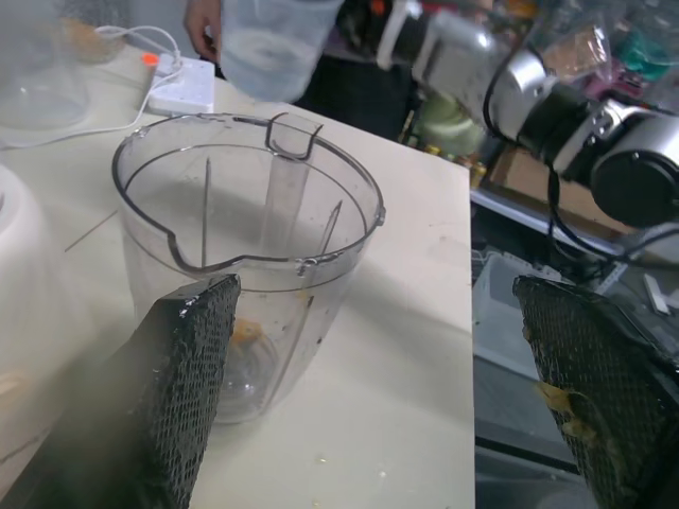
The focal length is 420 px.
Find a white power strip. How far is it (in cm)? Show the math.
Location: (187, 94)
Opposite edges: (152, 82), (213, 92)
Apparent size = √((213 − 152)² + (92 − 82)²) = 62 px
Physical size ≈ 8.5 cm
Depth = focal length × physical size ÷ apparent size = 420 × 8.5 ÷ 62 = 57.6 cm
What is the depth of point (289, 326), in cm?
20.5
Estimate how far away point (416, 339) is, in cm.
39.4
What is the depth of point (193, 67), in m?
0.69
